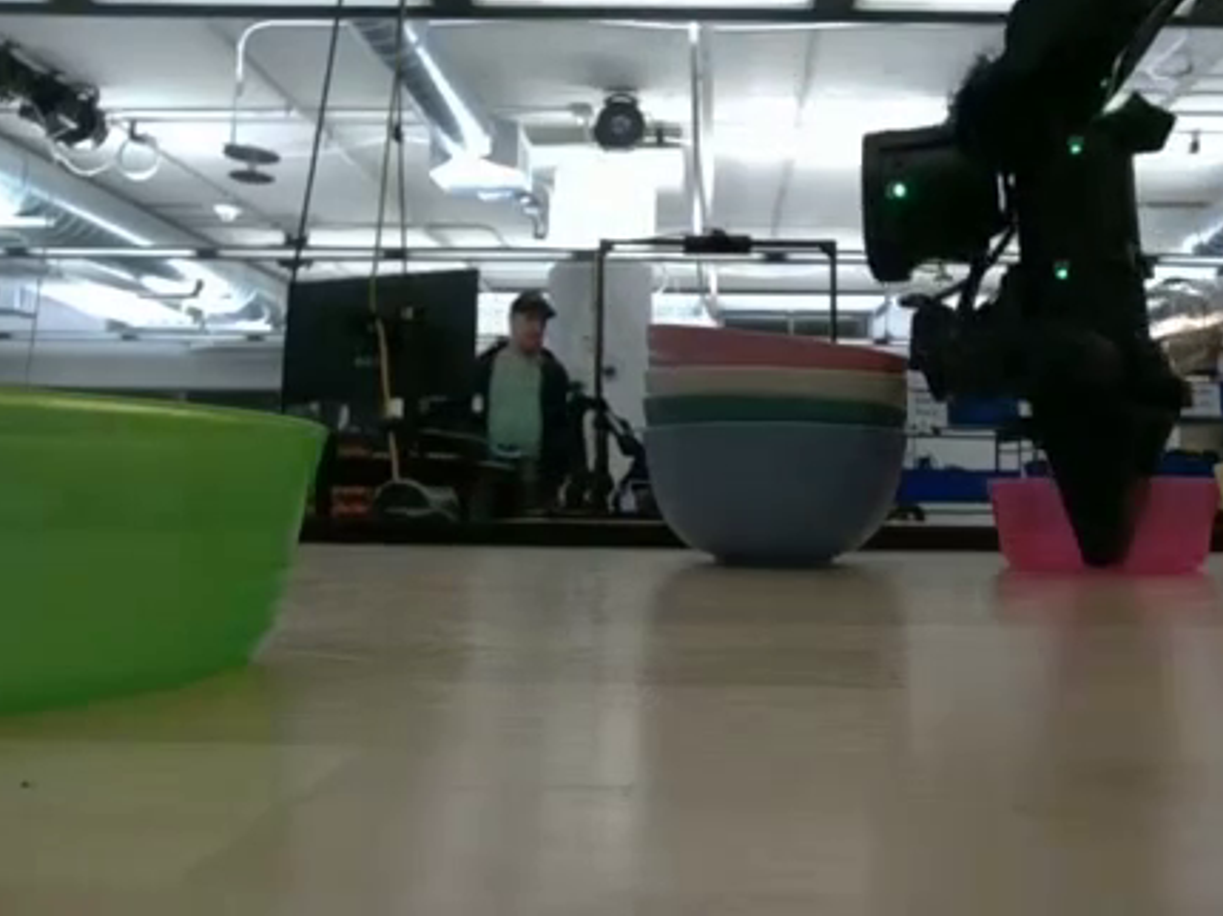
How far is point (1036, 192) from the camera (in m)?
0.44
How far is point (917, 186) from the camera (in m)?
0.45
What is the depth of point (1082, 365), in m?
0.36
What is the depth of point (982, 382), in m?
0.38
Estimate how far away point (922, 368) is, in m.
0.46
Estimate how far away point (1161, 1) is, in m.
0.43
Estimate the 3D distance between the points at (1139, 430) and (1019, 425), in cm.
5.0
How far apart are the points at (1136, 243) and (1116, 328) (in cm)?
4.6
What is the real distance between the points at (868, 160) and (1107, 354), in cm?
16.7
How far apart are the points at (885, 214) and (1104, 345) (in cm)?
13.6
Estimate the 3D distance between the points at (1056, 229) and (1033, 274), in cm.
2.3
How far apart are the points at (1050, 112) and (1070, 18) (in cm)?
5.1
